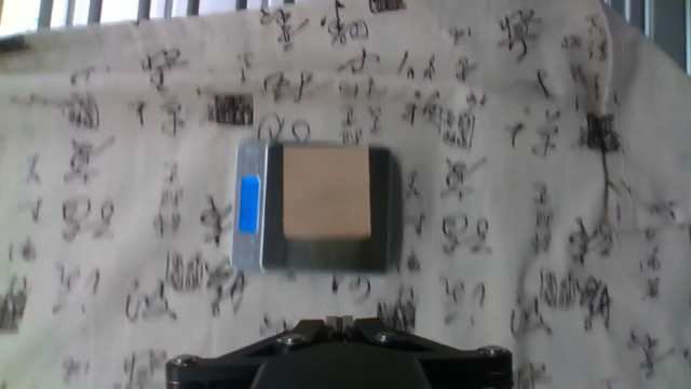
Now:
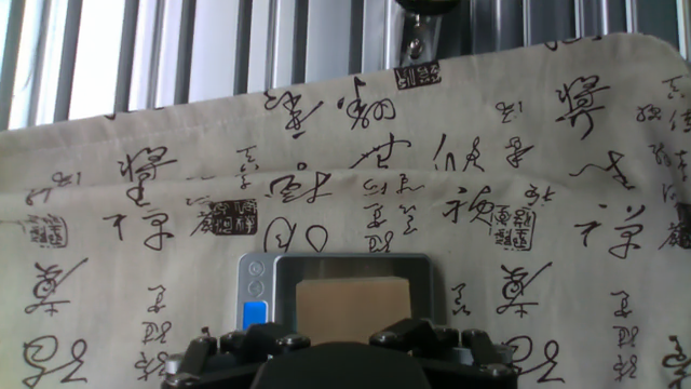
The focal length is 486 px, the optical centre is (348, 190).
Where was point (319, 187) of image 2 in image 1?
[303, 86]
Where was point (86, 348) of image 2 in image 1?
[114, 210]
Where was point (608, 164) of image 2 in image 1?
[535, 81]
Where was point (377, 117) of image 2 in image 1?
[353, 34]
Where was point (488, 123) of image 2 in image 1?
[442, 44]
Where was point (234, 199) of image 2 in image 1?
[235, 94]
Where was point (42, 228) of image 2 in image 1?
[78, 111]
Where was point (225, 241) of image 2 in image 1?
[226, 130]
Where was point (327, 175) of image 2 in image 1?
[310, 75]
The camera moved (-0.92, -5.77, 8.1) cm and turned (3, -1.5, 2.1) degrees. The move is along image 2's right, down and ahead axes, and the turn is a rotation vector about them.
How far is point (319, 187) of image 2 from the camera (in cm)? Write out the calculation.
In image 1: (303, 86)
Lens distortion: small
Corrected for the turn = (303, 86) rotated by (-3, 1.5, -2.1) degrees = (313, 114)
Disparity in y = 114 - 187 = -73 px
Pixels from centre = 114 - 190 = -76 px
Depth = (focal length × move down - pixels from centre × move ahead) / disparity = (486 × (-5.77) - (-76) × 8.1) / (-73) = (-2804.22 - (-615.6)) / (-73) = -2188.62 / (-73) = 30.0 cm
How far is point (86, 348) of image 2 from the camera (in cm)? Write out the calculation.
In image 1: (114, 210)
Lens distortion: small
Corrected for the turn = (114, 210) rotated by (-3, 1.5, -2.1) degrees = (130, 243)
Disparity in y = 243 - 348 = -105 px
Pixels from centre = 243 - 190 = 53 px
Depth = (focal length × move down - pixels from centre × move ahead) / disparity = (486 × (-5.77) - 53 × 8.1) / (-105) = (-2804.22 - 429.3) / (-105) = -3233.52 / (-105) = 30.8 cm
